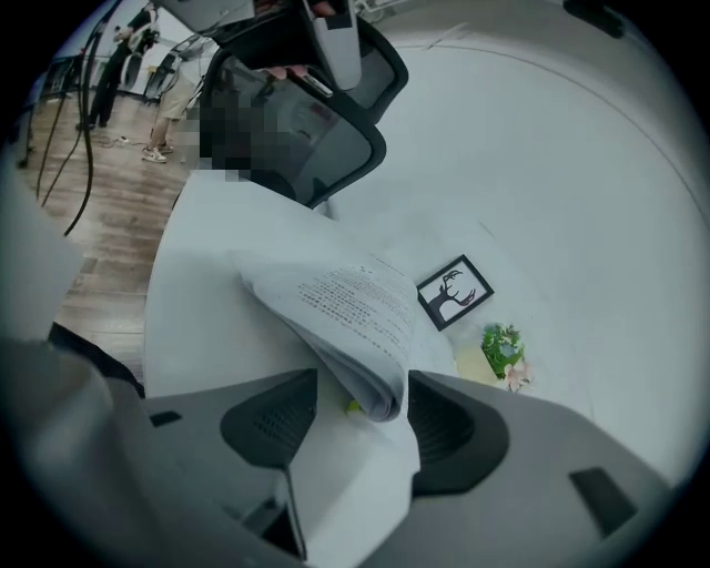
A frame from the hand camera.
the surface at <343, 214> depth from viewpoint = 80.3 centimeters
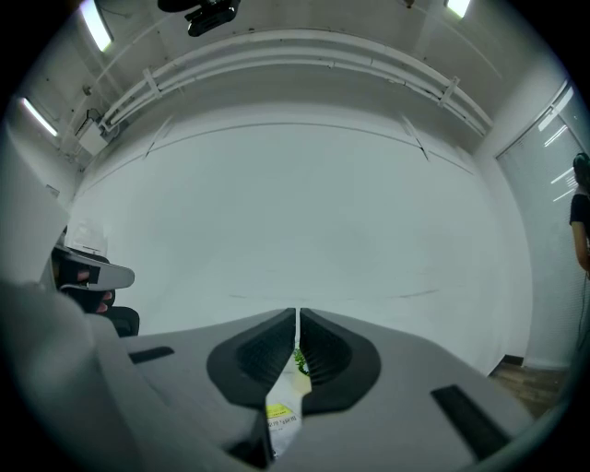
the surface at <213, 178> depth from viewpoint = 69.5 centimeters
